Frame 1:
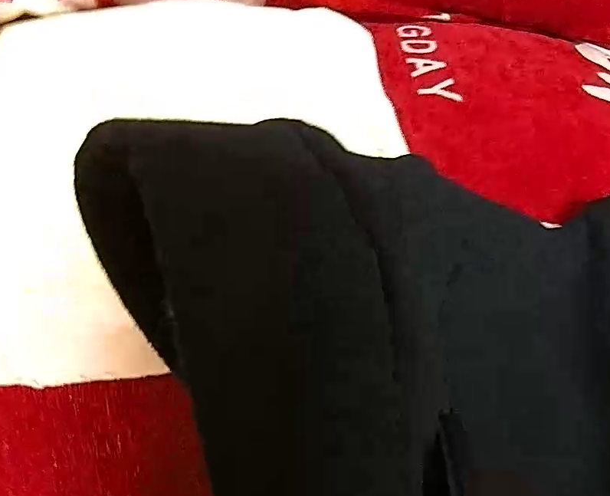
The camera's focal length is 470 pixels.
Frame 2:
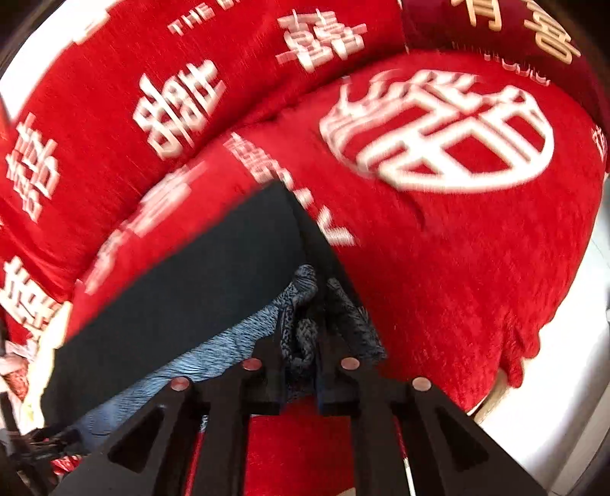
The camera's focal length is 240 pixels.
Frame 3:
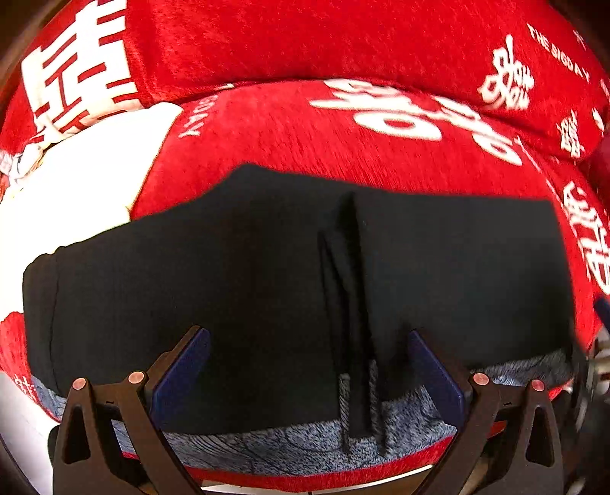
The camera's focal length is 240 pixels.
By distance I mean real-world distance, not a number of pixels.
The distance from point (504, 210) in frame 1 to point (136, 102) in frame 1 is 277 mm.
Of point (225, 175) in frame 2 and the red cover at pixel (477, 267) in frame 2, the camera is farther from point (225, 175) in frame 2.
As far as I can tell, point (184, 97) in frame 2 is 322 mm from the camera.
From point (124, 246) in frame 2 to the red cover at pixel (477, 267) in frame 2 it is 460 mm.
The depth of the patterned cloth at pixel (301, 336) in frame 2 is 97 mm.
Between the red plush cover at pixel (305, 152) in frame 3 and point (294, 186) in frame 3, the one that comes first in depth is point (294, 186) in frame 3.
